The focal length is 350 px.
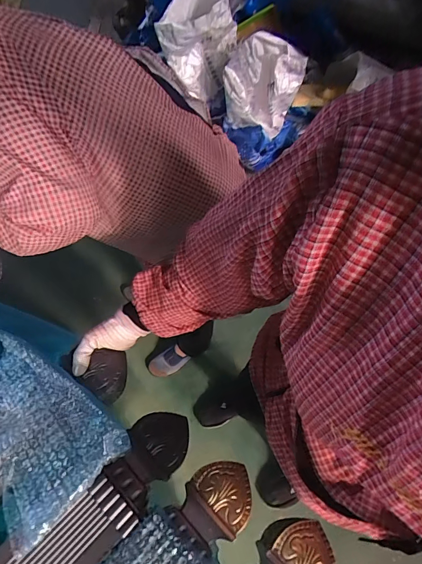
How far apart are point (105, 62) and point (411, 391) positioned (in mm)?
575

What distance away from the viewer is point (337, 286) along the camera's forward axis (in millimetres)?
239

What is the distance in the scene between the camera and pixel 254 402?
116.6 centimetres

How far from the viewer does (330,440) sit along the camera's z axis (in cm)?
30.1

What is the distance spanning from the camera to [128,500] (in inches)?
17.83

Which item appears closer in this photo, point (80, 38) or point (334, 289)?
point (334, 289)

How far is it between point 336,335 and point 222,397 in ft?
3.375

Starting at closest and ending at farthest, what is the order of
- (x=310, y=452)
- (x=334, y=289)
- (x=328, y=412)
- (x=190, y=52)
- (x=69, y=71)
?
(x=334, y=289) < (x=328, y=412) < (x=310, y=452) < (x=69, y=71) < (x=190, y=52)

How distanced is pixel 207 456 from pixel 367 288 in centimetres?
109.6

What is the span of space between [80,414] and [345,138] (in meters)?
0.433

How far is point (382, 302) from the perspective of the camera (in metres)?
0.229

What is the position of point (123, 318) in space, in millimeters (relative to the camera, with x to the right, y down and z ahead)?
(-135, 56, 534)

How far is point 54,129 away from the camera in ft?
1.578

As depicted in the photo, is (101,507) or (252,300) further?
(101,507)

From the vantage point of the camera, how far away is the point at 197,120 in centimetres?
65.8

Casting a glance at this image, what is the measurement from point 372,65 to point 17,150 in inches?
58.63

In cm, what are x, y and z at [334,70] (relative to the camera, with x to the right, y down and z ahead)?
(54.1, -92.0, 150.8)

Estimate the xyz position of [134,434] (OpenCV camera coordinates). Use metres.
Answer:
(-0.109, 0.217, 0.493)

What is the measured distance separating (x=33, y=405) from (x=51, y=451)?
0.073 m

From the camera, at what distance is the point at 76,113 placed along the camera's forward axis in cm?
49.1

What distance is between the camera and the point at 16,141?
46.0cm

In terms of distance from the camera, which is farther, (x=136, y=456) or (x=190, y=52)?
(x=190, y=52)

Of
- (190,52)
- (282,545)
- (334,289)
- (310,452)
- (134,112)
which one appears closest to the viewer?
(334,289)
